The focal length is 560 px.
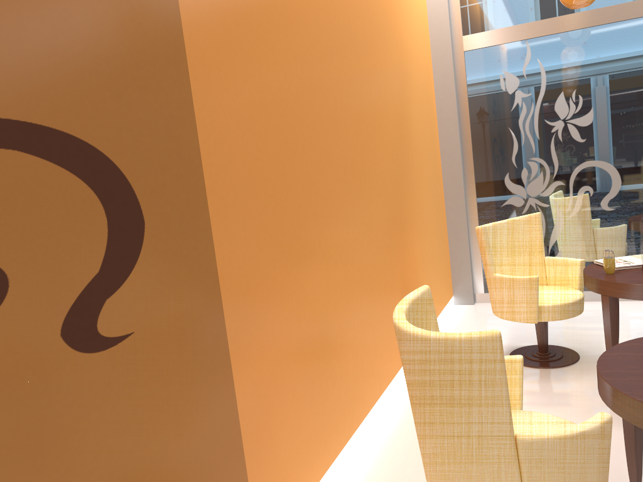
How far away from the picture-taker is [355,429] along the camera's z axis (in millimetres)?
3044

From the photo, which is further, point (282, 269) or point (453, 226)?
point (453, 226)

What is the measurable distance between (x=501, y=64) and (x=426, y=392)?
4290 mm

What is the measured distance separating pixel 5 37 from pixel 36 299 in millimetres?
596

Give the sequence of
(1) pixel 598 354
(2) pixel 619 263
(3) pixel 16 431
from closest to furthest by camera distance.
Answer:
1. (3) pixel 16 431
2. (2) pixel 619 263
3. (1) pixel 598 354

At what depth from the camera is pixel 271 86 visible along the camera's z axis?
2.39 metres

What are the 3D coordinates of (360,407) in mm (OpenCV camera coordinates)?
(217, 934, 3131)

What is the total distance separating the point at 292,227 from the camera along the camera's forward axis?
2.50 metres

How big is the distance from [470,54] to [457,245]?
186 cm

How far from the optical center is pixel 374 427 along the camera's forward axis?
3291 millimetres

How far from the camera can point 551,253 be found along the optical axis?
17.6 feet

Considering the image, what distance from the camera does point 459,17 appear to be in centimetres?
534

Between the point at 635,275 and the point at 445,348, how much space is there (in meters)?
2.27

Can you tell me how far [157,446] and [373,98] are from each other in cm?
270

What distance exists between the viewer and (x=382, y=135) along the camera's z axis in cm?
382

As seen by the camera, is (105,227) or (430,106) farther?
(430,106)

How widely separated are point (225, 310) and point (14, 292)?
2.71ft

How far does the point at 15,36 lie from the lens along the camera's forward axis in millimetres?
1278

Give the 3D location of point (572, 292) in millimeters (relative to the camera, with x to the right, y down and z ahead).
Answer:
(1789, 365, 3971)

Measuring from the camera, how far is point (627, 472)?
256 centimetres

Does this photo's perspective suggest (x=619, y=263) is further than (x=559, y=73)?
No

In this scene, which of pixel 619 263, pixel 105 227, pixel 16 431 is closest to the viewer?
pixel 16 431

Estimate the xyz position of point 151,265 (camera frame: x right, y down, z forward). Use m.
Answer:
(-0.50, 0.07, 1.65)
